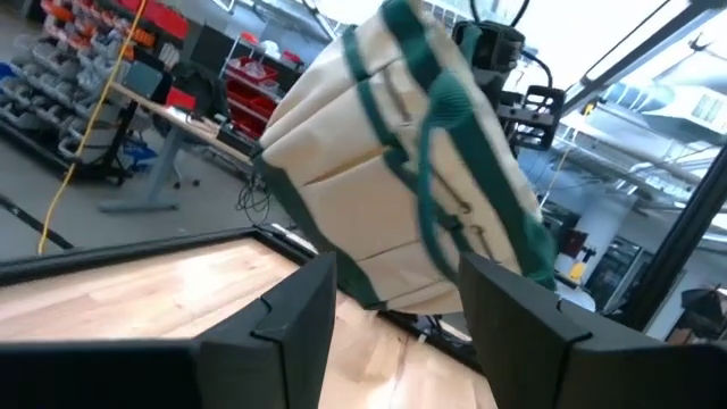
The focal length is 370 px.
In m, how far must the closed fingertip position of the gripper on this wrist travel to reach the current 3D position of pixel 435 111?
0.131

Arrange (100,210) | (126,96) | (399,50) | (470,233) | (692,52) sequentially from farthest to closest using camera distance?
(692,52)
(126,96)
(100,210)
(470,233)
(399,50)

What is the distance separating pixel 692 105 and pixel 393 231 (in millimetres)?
4277

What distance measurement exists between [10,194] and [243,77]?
2.968 m

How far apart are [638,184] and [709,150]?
0.647m

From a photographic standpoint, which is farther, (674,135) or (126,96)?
(674,135)

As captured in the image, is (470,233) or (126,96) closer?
(470,233)

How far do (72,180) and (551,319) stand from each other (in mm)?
3467

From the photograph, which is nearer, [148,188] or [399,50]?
[399,50]

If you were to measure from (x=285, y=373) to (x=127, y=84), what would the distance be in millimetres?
3125

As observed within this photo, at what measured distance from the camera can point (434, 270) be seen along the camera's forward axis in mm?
259

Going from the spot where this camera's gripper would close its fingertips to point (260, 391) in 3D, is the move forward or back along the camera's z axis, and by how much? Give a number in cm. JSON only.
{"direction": "back", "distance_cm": 5.8}

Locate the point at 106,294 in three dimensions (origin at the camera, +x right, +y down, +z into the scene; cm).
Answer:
(-29.3, 9.8, 40.9)

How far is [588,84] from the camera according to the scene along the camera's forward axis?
2800mm

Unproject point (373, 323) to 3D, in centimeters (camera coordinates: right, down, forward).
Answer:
(1.2, 21.8, 69.6)

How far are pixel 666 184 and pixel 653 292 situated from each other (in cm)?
424.1

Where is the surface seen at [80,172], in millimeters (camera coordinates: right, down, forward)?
(-2173, -272, 2759)

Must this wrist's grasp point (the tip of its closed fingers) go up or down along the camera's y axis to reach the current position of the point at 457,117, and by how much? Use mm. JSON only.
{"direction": "up", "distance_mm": 71}

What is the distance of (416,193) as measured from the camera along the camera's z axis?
23.4 cm

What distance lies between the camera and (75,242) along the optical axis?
202.2 cm

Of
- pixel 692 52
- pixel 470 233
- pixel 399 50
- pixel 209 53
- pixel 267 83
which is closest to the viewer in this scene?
pixel 399 50

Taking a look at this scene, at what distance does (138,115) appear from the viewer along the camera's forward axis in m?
3.017

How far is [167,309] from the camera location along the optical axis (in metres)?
0.440

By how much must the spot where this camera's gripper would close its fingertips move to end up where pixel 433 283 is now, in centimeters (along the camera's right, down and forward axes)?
(3.8, 3.6, 15.8)

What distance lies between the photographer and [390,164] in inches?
9.02

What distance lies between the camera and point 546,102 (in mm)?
344

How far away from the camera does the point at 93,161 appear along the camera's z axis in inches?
112.15
